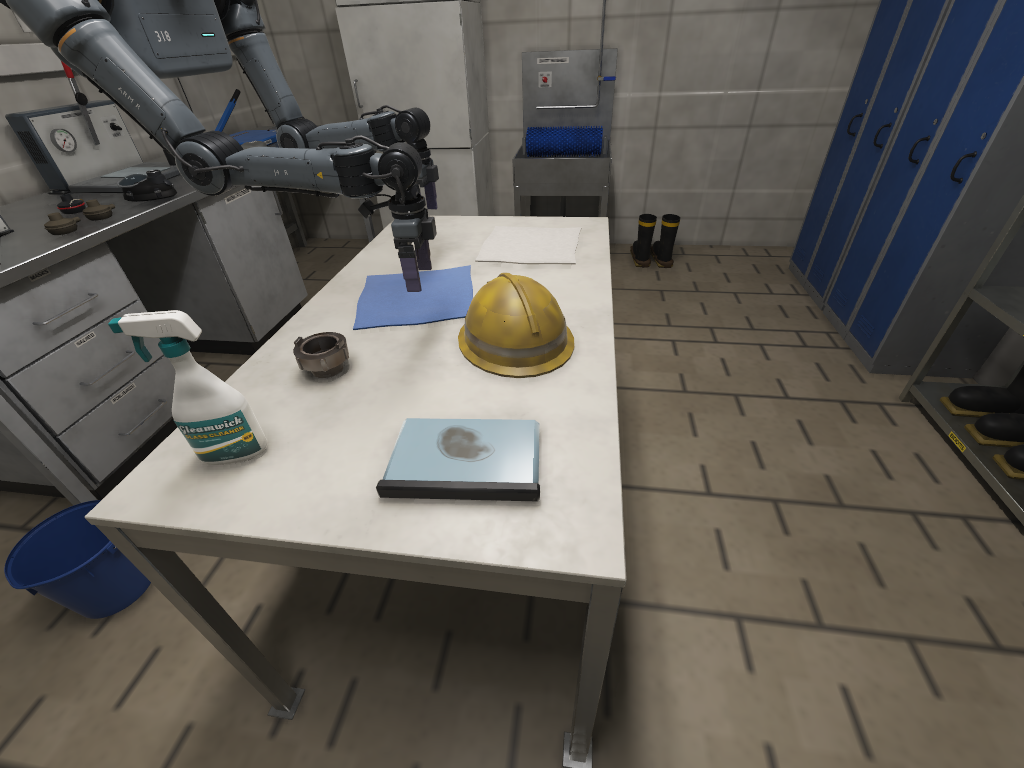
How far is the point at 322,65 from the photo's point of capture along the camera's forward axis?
317.7 cm

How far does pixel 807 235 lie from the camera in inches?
113.92

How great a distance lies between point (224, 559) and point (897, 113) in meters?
3.33

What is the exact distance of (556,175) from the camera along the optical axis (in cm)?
284.7

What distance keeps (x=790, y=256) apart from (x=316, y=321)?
338.7cm

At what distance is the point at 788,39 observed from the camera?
2.74m

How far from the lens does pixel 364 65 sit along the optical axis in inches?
104.20

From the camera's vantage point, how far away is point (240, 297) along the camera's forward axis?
2.31m

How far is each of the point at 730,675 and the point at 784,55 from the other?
334.8cm

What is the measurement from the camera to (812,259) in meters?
2.81

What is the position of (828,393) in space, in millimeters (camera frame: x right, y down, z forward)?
(1447, 43, 2107)

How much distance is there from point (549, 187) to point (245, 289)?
184.8cm

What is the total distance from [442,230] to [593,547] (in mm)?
1311

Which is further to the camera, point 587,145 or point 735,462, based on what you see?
point 587,145

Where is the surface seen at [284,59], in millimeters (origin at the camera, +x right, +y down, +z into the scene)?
(-1574, -2246, 3189)

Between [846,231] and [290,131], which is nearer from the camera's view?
[290,131]

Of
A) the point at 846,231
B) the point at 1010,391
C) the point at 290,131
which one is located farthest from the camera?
the point at 846,231

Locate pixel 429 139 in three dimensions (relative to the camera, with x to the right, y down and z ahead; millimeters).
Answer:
(-508, -1505, 2837)

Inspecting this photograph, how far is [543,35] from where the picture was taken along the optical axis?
2.90 m

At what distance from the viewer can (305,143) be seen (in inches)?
48.62

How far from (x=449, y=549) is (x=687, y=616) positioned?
3.406ft

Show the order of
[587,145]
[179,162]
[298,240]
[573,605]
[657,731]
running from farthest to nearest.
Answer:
[298,240], [587,145], [573,605], [657,731], [179,162]

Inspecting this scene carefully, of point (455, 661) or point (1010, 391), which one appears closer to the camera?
point (455, 661)
